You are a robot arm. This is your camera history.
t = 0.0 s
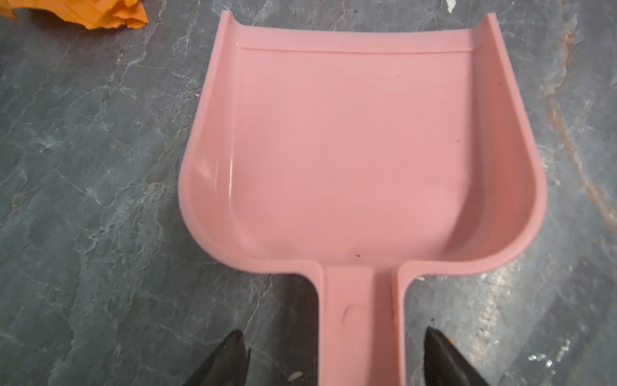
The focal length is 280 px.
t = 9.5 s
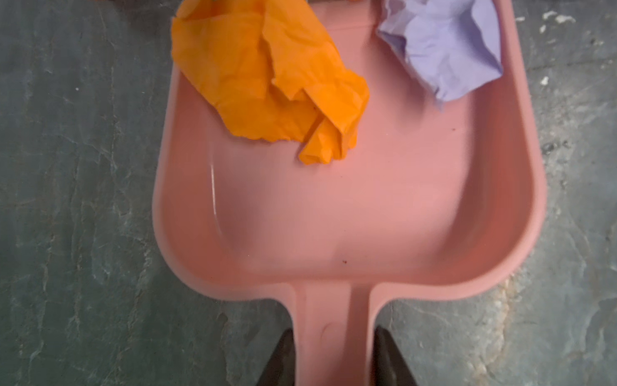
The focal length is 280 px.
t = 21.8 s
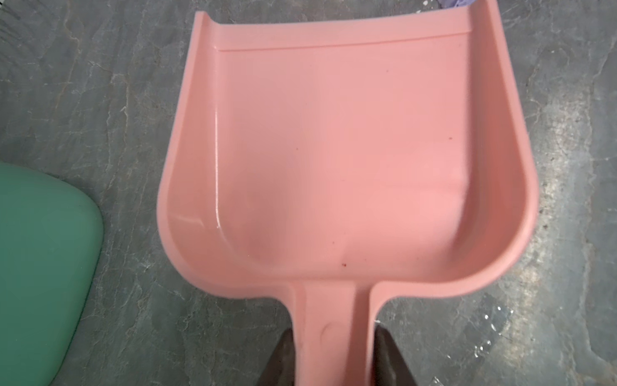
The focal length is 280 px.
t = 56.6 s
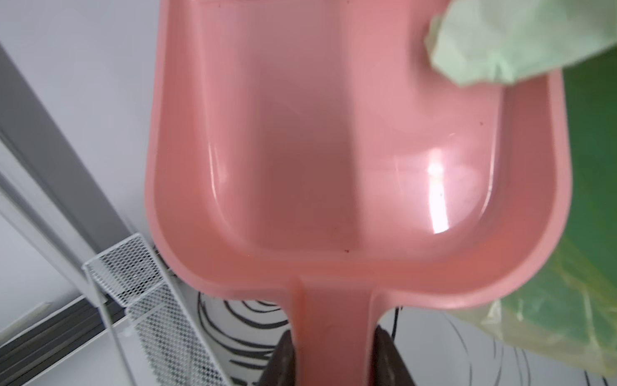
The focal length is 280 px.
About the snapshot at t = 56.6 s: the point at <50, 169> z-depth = 296 mm
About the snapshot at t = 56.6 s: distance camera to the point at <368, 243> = 107 mm
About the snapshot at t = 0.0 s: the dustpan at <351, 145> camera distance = 136 mm
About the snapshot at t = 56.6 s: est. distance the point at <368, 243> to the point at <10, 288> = 382 mm
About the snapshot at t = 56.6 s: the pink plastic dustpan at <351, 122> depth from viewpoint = 105 mm
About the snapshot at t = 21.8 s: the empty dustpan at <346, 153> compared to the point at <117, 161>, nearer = the empty dustpan at <346, 153>
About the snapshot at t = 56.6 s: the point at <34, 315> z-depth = 335 mm
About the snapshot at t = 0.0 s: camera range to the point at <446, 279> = 117 mm
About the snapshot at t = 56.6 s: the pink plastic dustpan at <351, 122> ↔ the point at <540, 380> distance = 340 mm
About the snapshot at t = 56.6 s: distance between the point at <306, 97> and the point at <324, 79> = 10 mm
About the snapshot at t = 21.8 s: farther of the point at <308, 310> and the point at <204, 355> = the point at <204, 355>
